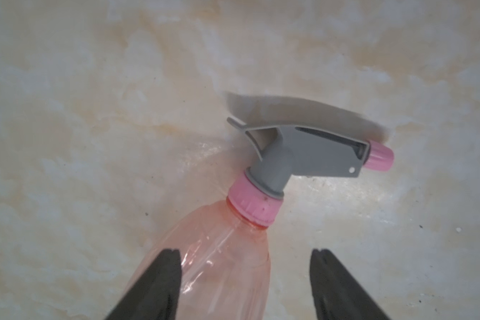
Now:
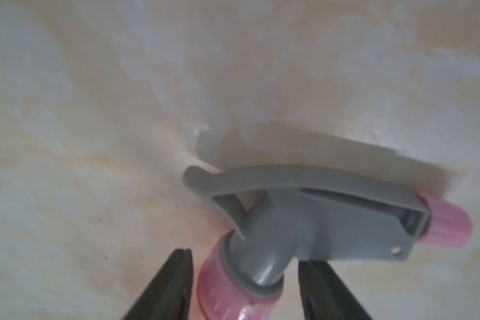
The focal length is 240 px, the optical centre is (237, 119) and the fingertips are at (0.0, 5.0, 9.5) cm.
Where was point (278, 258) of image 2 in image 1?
[283, 173]
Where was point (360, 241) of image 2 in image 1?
[332, 164]
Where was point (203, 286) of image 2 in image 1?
[232, 194]
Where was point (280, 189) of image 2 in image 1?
[285, 127]
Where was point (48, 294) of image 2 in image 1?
[82, 257]
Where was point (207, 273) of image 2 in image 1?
[234, 187]
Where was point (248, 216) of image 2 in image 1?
[263, 151]
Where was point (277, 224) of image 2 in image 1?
[284, 150]
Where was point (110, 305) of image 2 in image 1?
[134, 266]
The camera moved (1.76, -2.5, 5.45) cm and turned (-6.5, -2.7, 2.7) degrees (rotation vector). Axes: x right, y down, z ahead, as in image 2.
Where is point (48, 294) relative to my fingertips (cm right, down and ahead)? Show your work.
In image 1: (82, 257)
Lens distortion: small
With the camera's turn undone = (82, 257) rotated by (6.5, 2.7, -2.7) degrees = (111, 226)
Shift in y = 226 - 294 = -68 px
Pixels from centre = 226 - 119 = 107 px
Depth = (focal length × move down - pixels from centre × move ahead) / shift = (240 × (-2.5) - 107 × 5.45) / (-68) = (-600 - 583.15) / (-68) = -1183.15 / (-68) = 17.4 cm
Right of the camera ≈ -13.9 cm
Down from the camera ≈ 11.9 cm
From the fingertips = (right, down, depth) - fingertips = (-13.9, 11.9, 17.4) - (0.0, 5.0, 9.5) = (-13.9, 6.9, 7.9) cm
Would closing now pinch that exact spot? no
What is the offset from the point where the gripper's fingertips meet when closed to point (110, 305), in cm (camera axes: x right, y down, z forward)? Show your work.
In image 1: (134, 266)
Lens distortion: small
With the camera's turn undone = (134, 266) rotated by (6.5, 2.7, -2.7) degrees = (159, 233)
Shift in y = 233 - 305 = -72 px
Pixels from centre = 233 - 119 = 114 px
Depth = (focal length × move down - pixels from centre × move ahead) / shift = (240 × (-2.5) - 114 × 5.45) / (-72) = (-600 - 621.3) / (-72) = -1221.3 / (-72) = 17.0 cm
Right of the camera ≈ -9.2 cm
Down from the camera ≈ 12.4 cm
From the fingertips = (right, down, depth) - fingertips = (-9.2, 12.4, 17.0) - (0.0, 5.0, 9.5) = (-9.2, 7.4, 7.5) cm
Would closing now pinch that exact spot? no
